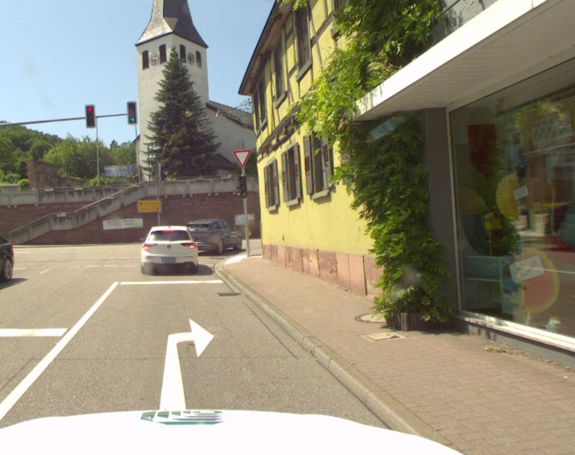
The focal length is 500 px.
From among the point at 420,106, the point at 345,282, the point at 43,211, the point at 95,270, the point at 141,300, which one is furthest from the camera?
the point at 43,211

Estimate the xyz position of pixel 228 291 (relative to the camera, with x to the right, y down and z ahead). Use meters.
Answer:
(-1.39, 1.41, 11.19)

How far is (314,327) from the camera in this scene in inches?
264

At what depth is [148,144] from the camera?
49.7 m

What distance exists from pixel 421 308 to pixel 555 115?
2396 millimetres

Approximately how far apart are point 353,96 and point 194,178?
37.3 m

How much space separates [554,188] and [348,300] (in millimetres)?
3636

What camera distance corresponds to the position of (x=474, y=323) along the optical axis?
19.9 ft

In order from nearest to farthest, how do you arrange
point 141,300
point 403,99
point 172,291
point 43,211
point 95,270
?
point 403,99
point 141,300
point 172,291
point 95,270
point 43,211

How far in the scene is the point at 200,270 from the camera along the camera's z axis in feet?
51.9

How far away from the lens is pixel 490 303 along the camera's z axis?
21.7 ft

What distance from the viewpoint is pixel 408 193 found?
6586 mm

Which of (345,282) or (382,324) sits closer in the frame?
(382,324)

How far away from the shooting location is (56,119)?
69.3ft

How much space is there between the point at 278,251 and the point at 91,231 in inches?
1186

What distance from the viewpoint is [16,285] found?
38.2 feet

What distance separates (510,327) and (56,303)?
7340mm

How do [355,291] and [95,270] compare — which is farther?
[95,270]

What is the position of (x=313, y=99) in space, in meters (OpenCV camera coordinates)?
(0.26, -1.66, 6.81)

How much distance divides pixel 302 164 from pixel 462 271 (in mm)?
6702

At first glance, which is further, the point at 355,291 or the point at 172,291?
the point at 172,291

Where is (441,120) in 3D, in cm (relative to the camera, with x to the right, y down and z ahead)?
(173, -126, 653)

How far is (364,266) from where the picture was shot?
9060mm
